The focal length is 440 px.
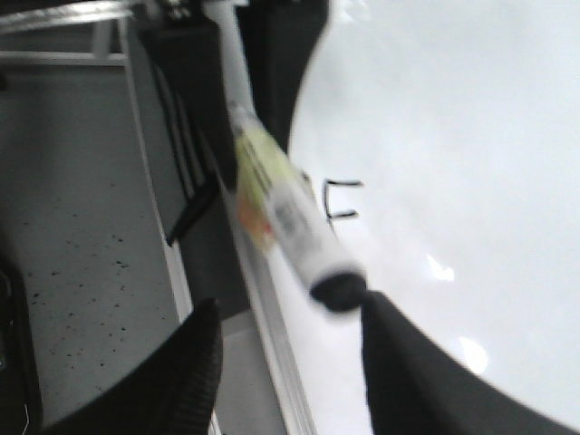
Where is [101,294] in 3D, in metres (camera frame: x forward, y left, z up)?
(1.008, 0.435, -0.196)

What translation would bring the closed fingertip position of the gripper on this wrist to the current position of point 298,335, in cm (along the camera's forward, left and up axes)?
(18.0, -0.3, -5.3)

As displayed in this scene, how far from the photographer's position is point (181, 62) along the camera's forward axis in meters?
0.14

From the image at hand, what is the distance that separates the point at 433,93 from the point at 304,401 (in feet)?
0.70

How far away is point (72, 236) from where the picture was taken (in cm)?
103.4

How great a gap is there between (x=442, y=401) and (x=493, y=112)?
0.23 meters

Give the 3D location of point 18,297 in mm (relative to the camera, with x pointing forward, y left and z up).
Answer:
(916, 563, -183)

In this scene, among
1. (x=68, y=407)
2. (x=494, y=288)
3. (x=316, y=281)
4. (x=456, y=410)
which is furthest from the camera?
(x=68, y=407)

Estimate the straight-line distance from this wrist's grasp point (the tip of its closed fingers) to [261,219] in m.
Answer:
0.04

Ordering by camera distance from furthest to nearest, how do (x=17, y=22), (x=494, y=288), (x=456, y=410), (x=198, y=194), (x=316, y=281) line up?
1. (x=198, y=194)
2. (x=494, y=288)
3. (x=17, y=22)
4. (x=316, y=281)
5. (x=456, y=410)

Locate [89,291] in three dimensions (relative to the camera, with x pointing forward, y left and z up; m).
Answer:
(1.002, 0.458, -0.187)

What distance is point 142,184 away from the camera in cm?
114.3

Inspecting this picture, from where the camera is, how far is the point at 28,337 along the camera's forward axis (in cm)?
90.4

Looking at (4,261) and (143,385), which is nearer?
(143,385)

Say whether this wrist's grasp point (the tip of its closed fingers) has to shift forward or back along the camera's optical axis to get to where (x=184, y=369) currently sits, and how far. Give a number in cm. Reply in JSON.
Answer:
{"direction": "back", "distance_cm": 3.8}

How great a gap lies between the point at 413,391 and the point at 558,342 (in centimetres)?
20.5

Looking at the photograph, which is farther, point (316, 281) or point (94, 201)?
point (94, 201)

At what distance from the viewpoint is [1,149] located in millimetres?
1046

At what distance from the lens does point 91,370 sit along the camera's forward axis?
947 millimetres

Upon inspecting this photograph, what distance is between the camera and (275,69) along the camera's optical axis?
153 millimetres

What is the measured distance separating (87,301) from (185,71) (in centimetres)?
98.3

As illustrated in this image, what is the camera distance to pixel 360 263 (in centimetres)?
28.4

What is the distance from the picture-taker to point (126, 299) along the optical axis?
1026 mm

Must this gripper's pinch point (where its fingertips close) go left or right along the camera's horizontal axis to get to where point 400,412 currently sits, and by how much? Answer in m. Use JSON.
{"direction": "right", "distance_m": 0.019}

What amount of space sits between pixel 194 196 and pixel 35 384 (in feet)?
2.11

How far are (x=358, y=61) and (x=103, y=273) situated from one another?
909 mm

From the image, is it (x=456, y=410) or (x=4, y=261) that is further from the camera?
(x=4, y=261)
